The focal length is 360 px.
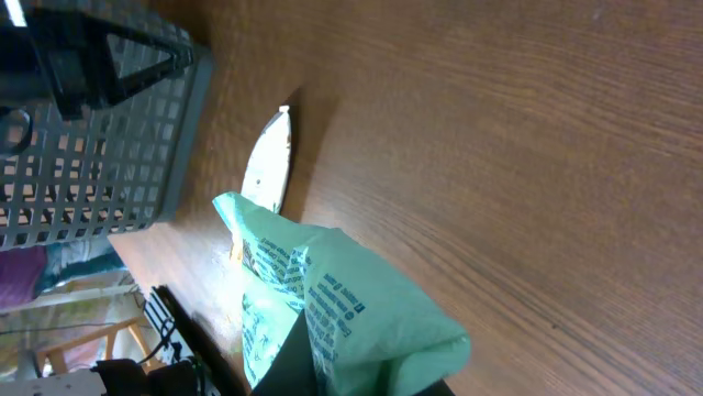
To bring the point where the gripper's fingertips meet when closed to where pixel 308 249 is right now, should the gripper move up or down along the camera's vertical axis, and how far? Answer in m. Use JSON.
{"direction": "up", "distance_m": 0.021}

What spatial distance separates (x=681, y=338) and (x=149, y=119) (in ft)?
2.12

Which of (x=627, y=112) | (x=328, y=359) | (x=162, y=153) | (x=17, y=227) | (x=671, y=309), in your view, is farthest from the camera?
(x=162, y=153)

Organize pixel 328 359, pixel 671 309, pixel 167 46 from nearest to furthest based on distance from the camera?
pixel 328 359 → pixel 671 309 → pixel 167 46

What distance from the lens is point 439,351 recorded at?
7.0cm

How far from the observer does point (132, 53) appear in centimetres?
49.1

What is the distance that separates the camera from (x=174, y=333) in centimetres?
58.0

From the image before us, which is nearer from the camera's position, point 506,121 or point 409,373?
point 409,373

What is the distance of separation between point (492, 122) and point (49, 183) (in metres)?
0.55

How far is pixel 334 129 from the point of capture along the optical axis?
1.414 ft

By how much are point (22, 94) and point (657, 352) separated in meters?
0.47

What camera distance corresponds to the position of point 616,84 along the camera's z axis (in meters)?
0.27

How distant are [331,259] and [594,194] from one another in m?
0.27

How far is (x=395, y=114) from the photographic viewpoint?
38.1 centimetres

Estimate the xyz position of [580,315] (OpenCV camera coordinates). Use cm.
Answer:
(17.9, 9.1, 27.3)

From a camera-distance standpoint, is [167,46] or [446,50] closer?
[167,46]

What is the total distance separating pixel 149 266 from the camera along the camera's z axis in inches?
27.49

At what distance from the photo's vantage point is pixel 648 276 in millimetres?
250

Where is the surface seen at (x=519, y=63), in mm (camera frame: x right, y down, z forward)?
(149, -117, 309)

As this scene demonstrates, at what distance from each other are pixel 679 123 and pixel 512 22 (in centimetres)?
15.1

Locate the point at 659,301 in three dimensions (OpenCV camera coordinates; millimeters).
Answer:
(217, 73, 246)

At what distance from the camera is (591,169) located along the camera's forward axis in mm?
273

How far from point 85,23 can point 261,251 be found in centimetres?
24.7

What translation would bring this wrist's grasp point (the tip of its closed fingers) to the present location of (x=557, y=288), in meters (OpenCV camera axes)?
(0.167, 0.039, 0.188)

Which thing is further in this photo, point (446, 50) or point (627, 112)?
point (446, 50)

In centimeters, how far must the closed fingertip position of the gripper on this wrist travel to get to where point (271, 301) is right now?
2.5

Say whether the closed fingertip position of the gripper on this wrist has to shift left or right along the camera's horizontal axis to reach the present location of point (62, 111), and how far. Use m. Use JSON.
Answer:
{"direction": "left", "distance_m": 0.196}
